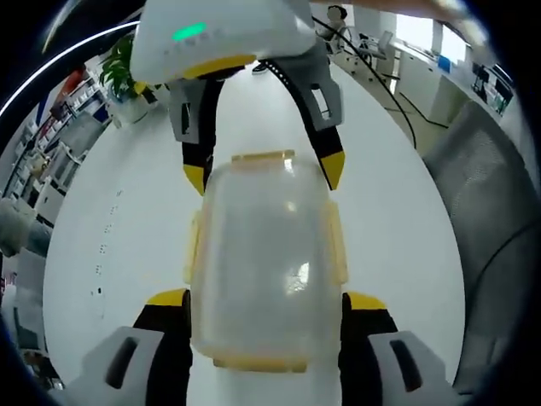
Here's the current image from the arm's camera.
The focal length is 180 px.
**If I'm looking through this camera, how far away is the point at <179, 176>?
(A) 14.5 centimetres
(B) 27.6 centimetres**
(B)

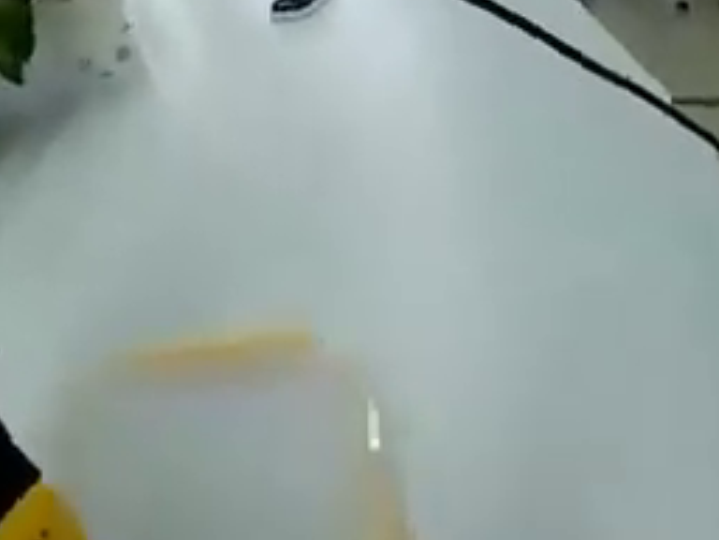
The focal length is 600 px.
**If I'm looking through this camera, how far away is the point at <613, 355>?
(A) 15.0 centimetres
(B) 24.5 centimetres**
(B)

